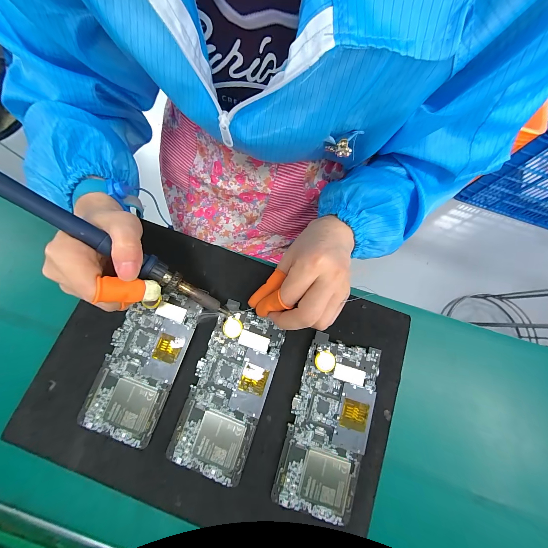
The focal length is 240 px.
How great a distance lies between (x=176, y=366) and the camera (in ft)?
0.762

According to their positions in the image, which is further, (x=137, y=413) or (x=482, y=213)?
(x=482, y=213)

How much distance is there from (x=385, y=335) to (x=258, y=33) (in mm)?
295

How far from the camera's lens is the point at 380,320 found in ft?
0.831

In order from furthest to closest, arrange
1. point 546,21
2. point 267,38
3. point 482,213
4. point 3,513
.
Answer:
1. point 482,213
2. point 3,513
3. point 267,38
4. point 546,21

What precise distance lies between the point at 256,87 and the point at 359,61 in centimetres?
9.1

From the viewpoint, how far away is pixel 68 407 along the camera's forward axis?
0.225m

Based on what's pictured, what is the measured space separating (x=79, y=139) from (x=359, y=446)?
40.6cm

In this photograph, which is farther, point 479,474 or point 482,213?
point 482,213

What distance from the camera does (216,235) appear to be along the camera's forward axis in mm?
399

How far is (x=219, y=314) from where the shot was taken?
24.7 centimetres

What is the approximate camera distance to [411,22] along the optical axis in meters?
0.133

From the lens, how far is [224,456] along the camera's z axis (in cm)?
21.3

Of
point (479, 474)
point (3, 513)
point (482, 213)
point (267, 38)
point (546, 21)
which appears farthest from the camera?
point (482, 213)

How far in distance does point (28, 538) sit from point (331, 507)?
0.263 metres

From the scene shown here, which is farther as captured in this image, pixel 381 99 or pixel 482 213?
pixel 482 213

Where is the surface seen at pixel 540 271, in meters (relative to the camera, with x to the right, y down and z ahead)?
(1.096, -0.009, 0.969)

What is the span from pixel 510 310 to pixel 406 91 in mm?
1076

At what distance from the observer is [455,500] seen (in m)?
0.397

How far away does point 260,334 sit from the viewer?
0.240m

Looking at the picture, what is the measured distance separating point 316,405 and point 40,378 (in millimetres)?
274

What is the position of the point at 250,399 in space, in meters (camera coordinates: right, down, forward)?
(-0.023, 0.119, 0.223)

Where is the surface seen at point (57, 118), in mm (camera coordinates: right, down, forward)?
(-214, -153, 232)
